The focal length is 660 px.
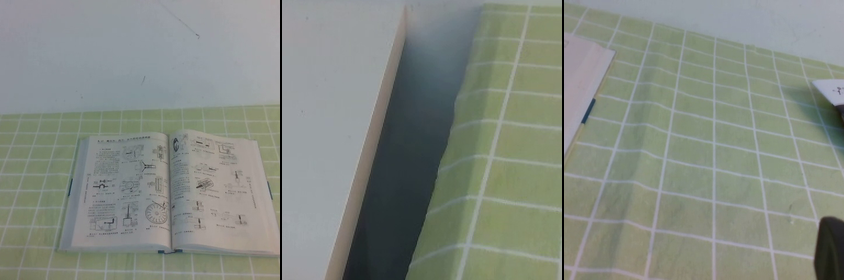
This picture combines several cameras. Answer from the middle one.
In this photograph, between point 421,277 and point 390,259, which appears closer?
point 421,277

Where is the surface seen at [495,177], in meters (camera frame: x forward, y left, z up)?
(0.386, -0.043, -0.022)

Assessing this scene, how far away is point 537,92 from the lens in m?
0.464

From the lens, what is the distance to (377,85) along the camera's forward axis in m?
0.507

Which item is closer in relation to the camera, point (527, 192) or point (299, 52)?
point (527, 192)

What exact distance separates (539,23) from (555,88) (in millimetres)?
102

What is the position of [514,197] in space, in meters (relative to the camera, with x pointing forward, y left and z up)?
(0.370, -0.052, -0.032)

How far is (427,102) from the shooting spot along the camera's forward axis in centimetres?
66.9

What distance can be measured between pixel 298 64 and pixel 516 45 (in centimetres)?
17.3

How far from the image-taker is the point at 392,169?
2.388ft

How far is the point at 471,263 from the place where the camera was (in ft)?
1.078

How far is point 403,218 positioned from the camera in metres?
0.768

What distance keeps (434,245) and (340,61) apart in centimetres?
23.4

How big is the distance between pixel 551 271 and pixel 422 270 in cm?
6.4

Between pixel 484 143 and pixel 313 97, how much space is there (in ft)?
0.482

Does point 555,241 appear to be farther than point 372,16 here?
No

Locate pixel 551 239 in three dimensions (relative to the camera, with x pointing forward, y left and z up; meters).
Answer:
(0.341, -0.067, -0.052)

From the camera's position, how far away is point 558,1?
58.0 centimetres

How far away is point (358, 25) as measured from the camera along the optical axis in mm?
591

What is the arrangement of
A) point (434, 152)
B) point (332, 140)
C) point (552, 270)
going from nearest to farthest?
point (552, 270) → point (332, 140) → point (434, 152)

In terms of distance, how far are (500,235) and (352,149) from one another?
13.4 centimetres

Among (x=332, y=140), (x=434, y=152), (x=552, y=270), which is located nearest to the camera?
(x=552, y=270)

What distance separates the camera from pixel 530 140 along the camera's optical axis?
16.38 inches
